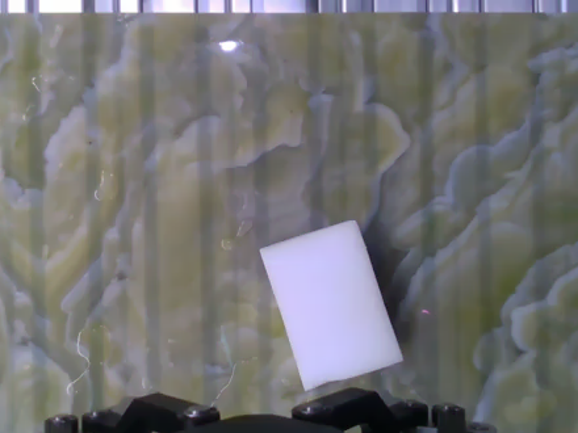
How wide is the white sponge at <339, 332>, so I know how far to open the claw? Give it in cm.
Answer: Approximately 6.7 cm
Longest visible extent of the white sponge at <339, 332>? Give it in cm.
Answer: Approximately 9.8 cm
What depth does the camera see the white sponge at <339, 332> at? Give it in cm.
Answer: Approximately 39.6 cm
